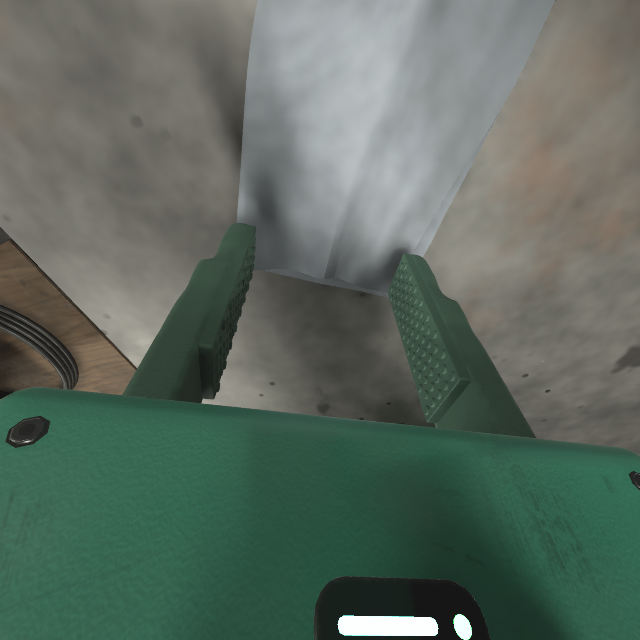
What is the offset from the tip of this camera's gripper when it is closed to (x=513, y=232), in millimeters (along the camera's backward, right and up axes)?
(-4, 89, 11)

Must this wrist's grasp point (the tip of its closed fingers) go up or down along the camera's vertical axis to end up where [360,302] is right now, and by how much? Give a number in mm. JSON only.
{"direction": "down", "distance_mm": 21}

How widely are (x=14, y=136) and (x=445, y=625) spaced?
190mm

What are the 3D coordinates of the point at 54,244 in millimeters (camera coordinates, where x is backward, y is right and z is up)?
(-150, -129, 37)

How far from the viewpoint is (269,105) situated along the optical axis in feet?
0.352

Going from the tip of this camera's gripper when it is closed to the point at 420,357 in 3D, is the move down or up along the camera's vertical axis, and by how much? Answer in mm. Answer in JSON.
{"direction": "down", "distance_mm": 43}

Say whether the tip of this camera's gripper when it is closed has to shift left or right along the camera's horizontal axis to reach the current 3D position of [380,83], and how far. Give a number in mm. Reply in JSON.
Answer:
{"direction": "right", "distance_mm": 18}

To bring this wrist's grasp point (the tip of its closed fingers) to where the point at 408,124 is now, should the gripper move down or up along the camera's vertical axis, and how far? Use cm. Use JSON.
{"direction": "up", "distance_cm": 4.3}

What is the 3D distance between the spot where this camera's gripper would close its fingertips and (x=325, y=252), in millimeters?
1

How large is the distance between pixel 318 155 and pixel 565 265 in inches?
5.41

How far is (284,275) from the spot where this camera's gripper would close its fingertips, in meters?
0.030

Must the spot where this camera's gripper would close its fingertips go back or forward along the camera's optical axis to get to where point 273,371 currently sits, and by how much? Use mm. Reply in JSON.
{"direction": "forward", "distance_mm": 68}

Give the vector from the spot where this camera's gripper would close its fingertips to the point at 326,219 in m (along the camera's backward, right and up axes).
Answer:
(0.007, 0.000, 0.014)

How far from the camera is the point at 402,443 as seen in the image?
4.9cm

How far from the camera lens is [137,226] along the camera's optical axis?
0.472 ft

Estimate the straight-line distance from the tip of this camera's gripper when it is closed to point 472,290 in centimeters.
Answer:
8.6

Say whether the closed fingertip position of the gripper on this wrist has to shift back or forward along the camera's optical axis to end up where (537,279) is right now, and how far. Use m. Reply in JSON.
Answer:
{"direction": "forward", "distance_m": 0.021}

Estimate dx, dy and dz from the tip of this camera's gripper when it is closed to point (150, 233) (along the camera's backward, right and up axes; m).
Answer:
(-0.003, -0.084, 0.010)

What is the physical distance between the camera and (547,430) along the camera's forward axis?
0.263 meters

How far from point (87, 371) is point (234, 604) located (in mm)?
1382
